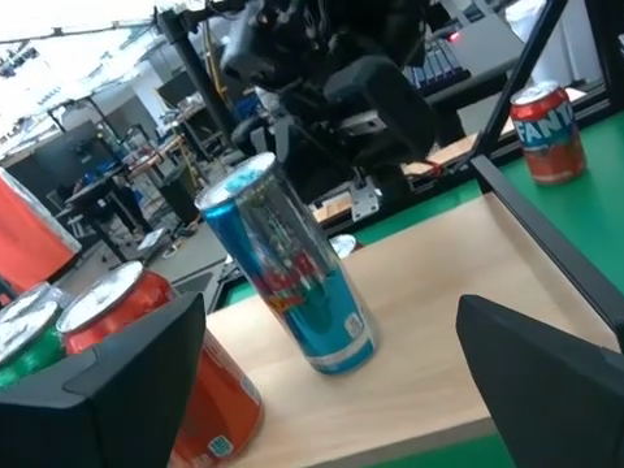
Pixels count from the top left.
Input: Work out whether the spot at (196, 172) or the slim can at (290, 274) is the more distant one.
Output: Between the spot at (196, 172) and the slim can at (290, 274), the greater distance from the camera belongs to the spot at (196, 172).
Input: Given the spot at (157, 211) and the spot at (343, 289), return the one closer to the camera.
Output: Between the spot at (343, 289) and the spot at (157, 211), the nearer to the camera turns out to be the spot at (343, 289).
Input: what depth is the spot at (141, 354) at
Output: Looking through the camera, the spot at (141, 354) is about 7.0 centimetres away.
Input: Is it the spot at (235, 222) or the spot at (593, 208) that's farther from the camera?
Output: Between the spot at (235, 222) and the spot at (593, 208), the object deeper in the scene is the spot at (593, 208).
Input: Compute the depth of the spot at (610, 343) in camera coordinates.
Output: Measured from the camera, the spot at (610, 343) is 19.3 centimetres away.
